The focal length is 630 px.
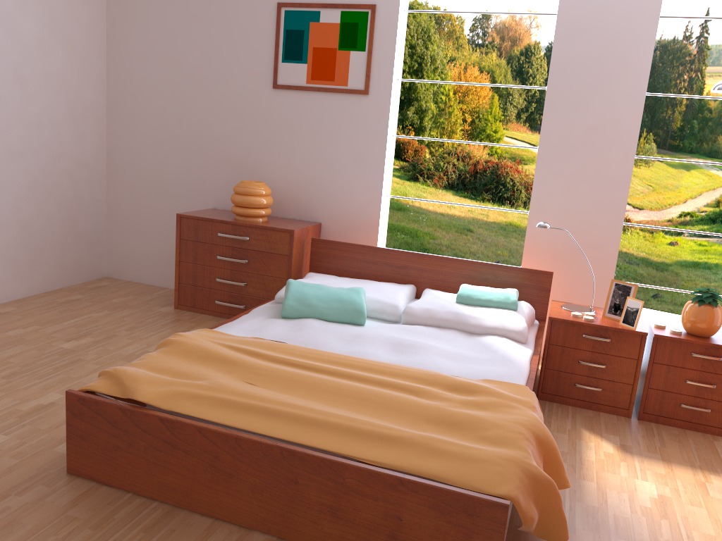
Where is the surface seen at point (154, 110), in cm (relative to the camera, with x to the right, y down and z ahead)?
(-143, -110, 431)

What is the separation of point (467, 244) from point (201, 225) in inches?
110

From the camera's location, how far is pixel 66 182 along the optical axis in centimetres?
419

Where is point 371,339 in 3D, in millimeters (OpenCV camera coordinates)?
(45, 302, 2749)

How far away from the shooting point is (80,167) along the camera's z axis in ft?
14.1

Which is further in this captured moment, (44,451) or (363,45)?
(363,45)

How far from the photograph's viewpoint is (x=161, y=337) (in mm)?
3479

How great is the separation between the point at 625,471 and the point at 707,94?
3685 millimetres

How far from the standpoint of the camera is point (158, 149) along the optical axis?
14.3ft

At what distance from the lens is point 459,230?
5.85 meters

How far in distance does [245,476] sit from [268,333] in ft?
3.09

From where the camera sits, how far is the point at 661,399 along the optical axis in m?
2.89

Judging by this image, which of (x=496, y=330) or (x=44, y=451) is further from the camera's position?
(x=496, y=330)

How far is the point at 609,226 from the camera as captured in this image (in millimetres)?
3488

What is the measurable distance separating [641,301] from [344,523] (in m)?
1.81

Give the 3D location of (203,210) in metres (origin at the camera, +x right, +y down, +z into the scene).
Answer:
(-1.05, -0.40, 4.16)

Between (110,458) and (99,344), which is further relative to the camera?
(99,344)

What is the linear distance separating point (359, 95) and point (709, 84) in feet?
9.69

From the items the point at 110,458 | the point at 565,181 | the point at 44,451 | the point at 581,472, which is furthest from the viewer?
the point at 565,181

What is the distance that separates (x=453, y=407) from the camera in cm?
206

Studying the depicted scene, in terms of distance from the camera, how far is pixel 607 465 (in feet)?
8.13

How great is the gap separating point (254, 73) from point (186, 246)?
119 centimetres

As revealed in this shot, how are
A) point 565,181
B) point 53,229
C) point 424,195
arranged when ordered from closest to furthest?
point 565,181, point 53,229, point 424,195
